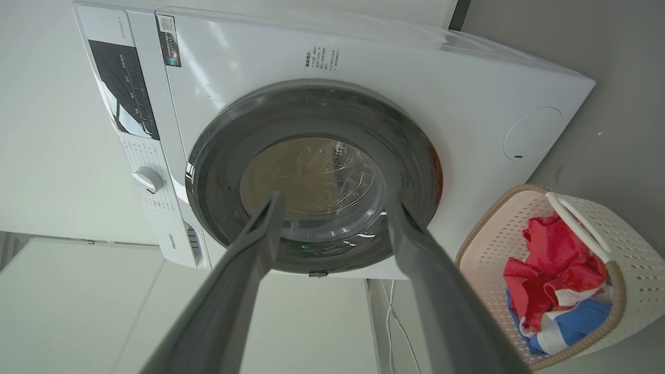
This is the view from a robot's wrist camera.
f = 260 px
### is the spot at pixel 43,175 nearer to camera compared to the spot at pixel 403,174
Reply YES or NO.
NO

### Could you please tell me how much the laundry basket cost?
I'm sorry, but the photo can't show what the basket cost.

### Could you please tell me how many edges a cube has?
Twelve edges

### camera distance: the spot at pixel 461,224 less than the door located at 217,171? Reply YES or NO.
NO

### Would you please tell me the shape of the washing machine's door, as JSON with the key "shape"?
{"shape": "round"}

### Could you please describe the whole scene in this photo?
A white front-loading washing machine with a round, dark-rimmed door fills much of the view, and the image appears turned on its side. A light-coloured laundry basket holding red, blue and white fabric sits nearby on a grey floor. Two dark gripper fingers reach in from the bottom edge.

